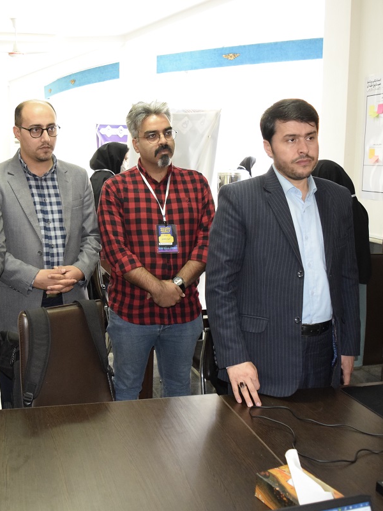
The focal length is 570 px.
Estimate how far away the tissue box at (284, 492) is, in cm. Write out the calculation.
Endpoints: (257, 475), (343, 496)
True span: about 19.3 cm
Apparent span = sqrt((343 - 257)^2 + (496 - 475)^2) = 89 px
Depth = focal length * true span / apparent span = 570 * 19.3 / 89 = 123.6 cm
